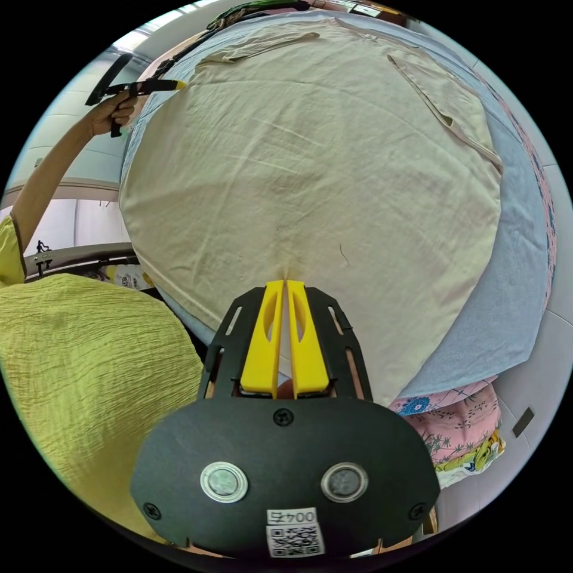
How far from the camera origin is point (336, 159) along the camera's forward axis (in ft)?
0.56

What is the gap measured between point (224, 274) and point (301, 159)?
197 millimetres

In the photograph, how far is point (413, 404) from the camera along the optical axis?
0.783 feet

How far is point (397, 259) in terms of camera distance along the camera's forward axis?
0.18 m

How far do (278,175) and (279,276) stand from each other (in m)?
0.14

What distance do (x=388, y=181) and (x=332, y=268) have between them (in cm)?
14.1

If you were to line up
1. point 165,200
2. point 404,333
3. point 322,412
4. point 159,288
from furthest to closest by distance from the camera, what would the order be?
point 159,288, point 165,200, point 404,333, point 322,412

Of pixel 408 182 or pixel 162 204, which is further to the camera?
pixel 162 204

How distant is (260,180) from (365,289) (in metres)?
0.20

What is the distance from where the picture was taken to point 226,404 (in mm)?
47

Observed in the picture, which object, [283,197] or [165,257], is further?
[165,257]

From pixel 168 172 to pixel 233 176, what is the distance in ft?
0.53

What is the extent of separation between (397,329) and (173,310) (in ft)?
1.30

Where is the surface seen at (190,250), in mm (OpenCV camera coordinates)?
(-160, -66, 244)

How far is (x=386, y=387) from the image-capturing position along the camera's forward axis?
0.726 ft

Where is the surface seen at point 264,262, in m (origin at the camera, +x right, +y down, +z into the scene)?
(-0.030, -0.039, 0.223)

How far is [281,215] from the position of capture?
20.4 cm

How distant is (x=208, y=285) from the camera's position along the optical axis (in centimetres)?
25.0

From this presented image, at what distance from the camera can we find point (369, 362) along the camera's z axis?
8.68 inches

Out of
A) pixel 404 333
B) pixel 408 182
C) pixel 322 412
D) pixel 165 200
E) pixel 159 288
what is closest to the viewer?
pixel 322 412

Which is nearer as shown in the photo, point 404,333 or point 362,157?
point 362,157

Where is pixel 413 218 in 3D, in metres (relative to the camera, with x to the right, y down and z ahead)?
(0.165, -0.094, 0.167)

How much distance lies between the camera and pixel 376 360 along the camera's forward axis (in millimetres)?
218
